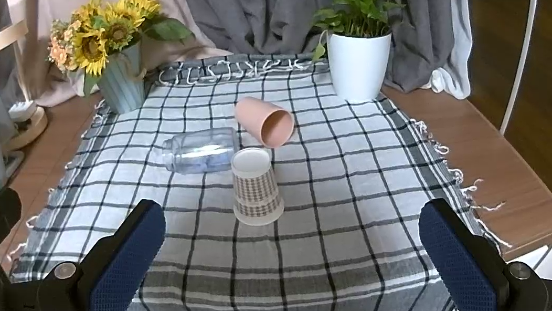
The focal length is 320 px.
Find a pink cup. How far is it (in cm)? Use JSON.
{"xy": [256, 118], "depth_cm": 55.6}
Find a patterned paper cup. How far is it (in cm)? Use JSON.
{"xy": [259, 204], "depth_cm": 41.3}
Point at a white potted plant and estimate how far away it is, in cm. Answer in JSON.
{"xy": [355, 26], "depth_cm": 64.2}
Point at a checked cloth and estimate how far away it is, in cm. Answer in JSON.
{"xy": [343, 260], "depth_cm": 36.9}
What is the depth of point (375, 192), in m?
0.468
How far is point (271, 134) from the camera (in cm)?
58.4
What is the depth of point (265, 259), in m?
0.379
